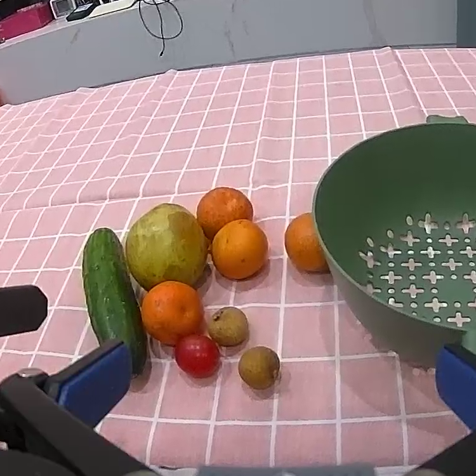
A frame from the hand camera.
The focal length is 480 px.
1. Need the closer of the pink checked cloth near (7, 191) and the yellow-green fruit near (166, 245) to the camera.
The yellow-green fruit
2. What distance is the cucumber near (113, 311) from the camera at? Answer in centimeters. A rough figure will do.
Approximately 31 cm
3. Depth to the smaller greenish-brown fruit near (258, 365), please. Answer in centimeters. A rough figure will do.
Approximately 28 cm
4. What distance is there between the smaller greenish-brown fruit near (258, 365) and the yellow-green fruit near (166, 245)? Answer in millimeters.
Approximately 109 mm
